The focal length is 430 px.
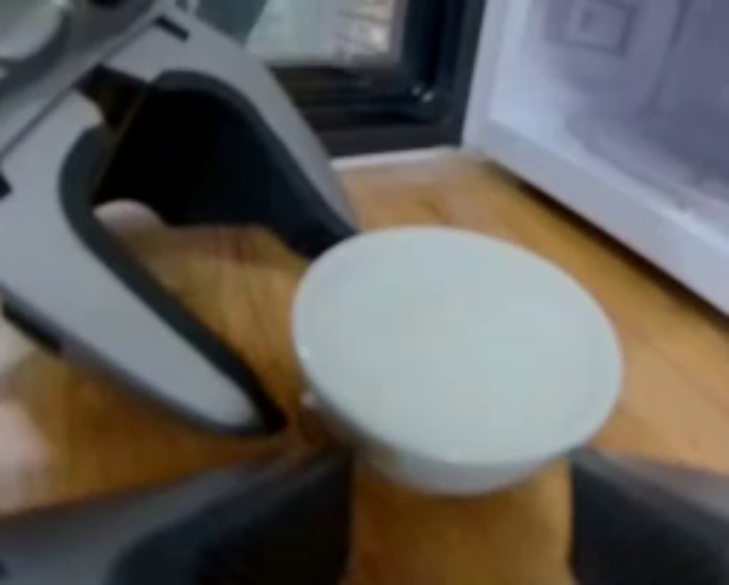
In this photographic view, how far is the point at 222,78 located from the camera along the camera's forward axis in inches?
5.29

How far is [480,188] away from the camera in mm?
307

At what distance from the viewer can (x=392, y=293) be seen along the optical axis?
13.3 cm

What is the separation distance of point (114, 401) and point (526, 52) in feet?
1.18

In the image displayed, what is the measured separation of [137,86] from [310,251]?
8.5 cm

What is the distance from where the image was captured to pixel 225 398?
11.3 cm

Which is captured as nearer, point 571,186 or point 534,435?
point 534,435

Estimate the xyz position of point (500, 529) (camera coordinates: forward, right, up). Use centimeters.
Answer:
(12.4, 4.0, -7.7)

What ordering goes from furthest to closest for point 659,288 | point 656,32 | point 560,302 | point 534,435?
point 656,32 → point 659,288 → point 560,302 → point 534,435

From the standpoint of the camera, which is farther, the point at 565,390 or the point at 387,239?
the point at 387,239

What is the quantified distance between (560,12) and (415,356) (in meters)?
0.36

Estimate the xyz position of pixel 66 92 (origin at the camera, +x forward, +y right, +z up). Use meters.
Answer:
(0.101, -0.083, 0.051)

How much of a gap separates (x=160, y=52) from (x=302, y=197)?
68mm

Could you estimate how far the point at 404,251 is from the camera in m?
0.14

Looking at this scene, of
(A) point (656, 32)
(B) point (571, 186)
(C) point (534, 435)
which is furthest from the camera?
(A) point (656, 32)

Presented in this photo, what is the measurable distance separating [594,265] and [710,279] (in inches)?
2.79

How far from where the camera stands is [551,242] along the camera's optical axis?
0.26 metres

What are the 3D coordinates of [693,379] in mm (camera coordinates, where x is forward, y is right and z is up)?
(168, 157, -47)

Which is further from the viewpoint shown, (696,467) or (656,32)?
(656,32)

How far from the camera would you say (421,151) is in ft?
1.07

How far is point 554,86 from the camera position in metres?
0.34

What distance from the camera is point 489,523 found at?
12.6cm

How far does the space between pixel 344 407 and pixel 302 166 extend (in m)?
0.09
